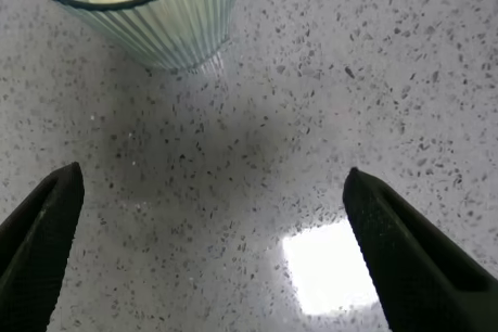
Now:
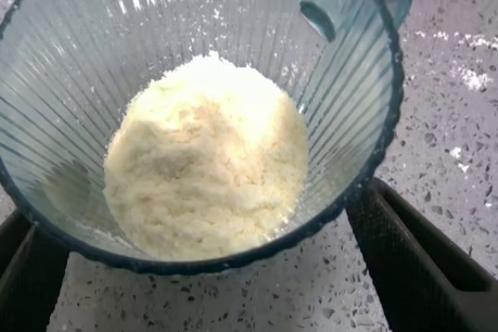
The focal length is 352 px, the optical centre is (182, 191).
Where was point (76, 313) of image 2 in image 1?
[98, 106]
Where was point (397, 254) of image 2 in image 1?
on the gripper
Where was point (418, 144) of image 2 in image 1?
out of view
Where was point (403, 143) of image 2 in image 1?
out of view
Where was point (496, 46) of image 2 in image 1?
out of view
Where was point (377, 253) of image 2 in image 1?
on the gripper
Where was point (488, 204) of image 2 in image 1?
out of view
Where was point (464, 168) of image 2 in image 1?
out of view
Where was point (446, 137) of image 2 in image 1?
out of view
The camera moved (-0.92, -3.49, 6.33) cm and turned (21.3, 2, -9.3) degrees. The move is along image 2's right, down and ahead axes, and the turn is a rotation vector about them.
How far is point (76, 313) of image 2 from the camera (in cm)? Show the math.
In image 1: (98, 106)
Lens distortion: small
With the camera's turn undone = (98, 106) rotated by (-21.3, -2, 9.3) degrees = (91, 225)
Shift in y = 225 - 313 = -88 px
Pixels from centre = 225 - 191 = 34 px
Depth = (focal length * move down - pixels from centre * move ahead) / shift = (352 * (-3.49) - 34 * 6.33) / (-88) = (-1228.48 - 215.22) / (-88) = -1443.7 / (-88) = 16.4 cm
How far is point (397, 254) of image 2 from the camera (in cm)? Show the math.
In image 1: it moves with the camera, so can't triangulate
Depth by eye ~ 9.1 cm
